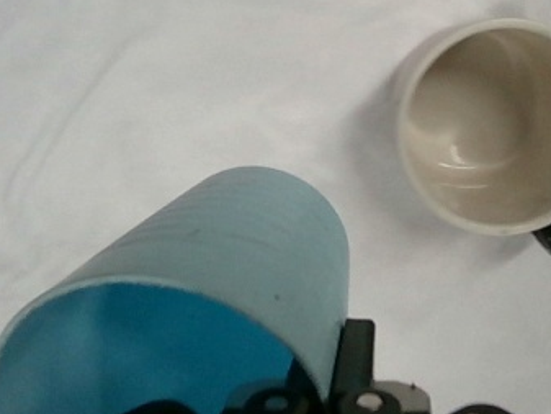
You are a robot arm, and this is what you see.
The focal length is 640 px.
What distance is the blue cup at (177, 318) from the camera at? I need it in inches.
8.0
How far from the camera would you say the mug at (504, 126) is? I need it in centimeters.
33.6
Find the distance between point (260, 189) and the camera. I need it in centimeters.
17.7
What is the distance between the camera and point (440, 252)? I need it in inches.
14.1
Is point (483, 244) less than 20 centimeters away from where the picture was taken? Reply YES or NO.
NO
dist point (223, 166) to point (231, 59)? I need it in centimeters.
5.8
